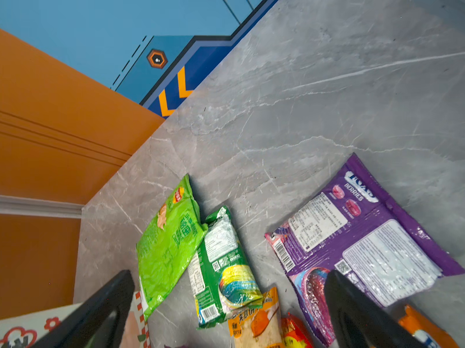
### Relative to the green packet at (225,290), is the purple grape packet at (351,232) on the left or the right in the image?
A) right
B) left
A) right

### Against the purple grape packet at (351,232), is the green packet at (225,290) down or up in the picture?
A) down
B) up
A) down

